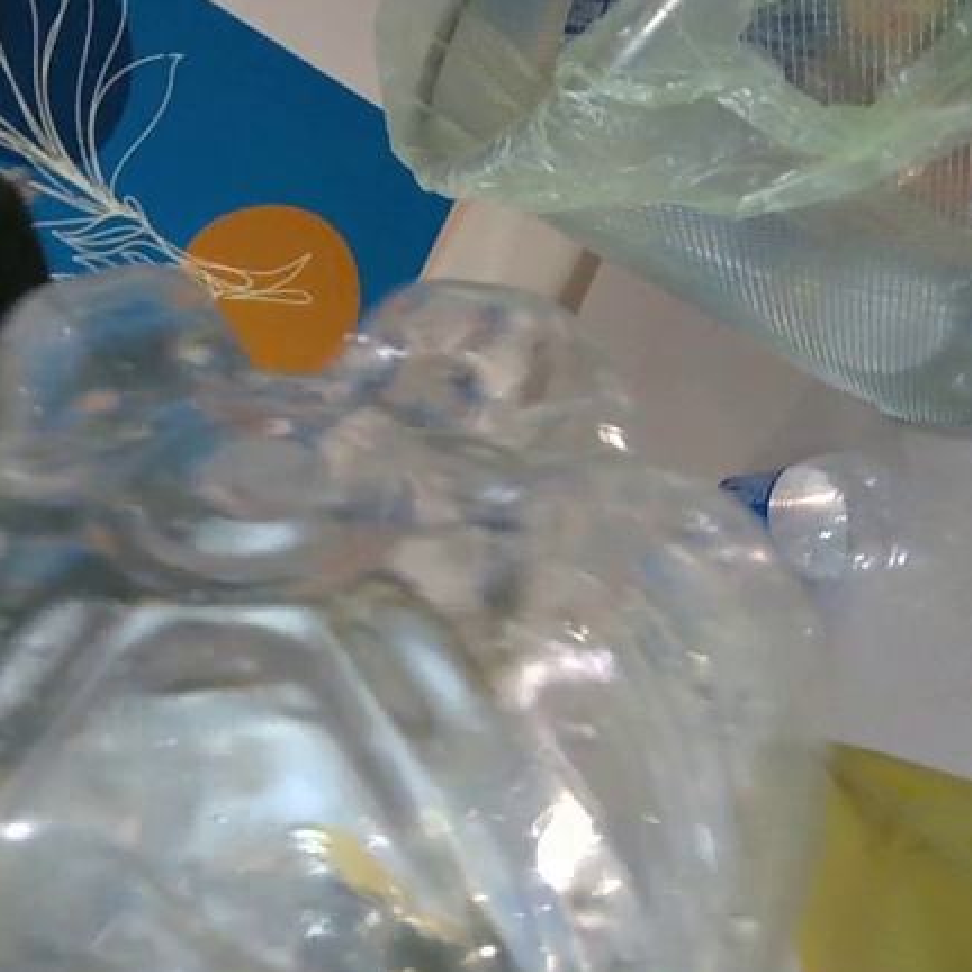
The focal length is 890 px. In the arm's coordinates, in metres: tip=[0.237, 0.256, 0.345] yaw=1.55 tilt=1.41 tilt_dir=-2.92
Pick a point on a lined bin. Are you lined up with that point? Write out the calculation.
Lined bin: at (844, 219)
Going straight down, the gripper lands: right of the image
Gap right in the image ≈ 0.036 m, ignoring height (the point only appears left of the landing spot because of the viewpoint)
Gap up in the image ≈ 0.233 m
Image right, in the arm's axes = (cos(yaw), sin(yaw)) = (cos(1.55), sin(1.55)) = (0.021, 1.000)
Image up, in the arm's axes = (-sin(yaw), cos(yaw)) = (-1.000, 0.021)
Move = gap right × image right + gap up × image up = 0.036 × (0.021, 1.000) + 0.233 × (-1.000, 0.021) = (-0.232, 0.041) m
New position = tip + move = (0.237, 0.256) + (-0.232, 0.041) = (0.005, 0.297) m
Distance to move = √((-0.232)² + 0.041²) = 0.236 m
Lined up (within 0.02 m)? 0.236 ≥ 0.02, so no
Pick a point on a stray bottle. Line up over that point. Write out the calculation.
Stray bottle: at (811, 518)
Going straight down, the gripper lands: right of the image
Gap right in the image ≈ -0.071 m
Gap up in the image ≈ 0.241 m
Image right, in the arm's axes = (cos(yaw), sin(yaw)) = (cos(1.55), sin(1.55)) = (0.021, 1.000)
Image up, in the arm's axes = (-sin(yaw), cos(yaw)) = (-1.000, 0.021)
Move = gap right × image right + gap up × image up = -0.071 × (0.021, 1.000) + 0.241 × (-1.000, 0.021) = (-0.242, -0.066) m
New position = tip + move = (0.237, 0.256) + (-0.242, -0.066) = (-0.005, 0.190) m
Distance to move = √((-0.242)² + (-0.066)²) = 0.251 m
Lined up before the move (within 0.02 m)? 0.251 ≥ 0.02, so no
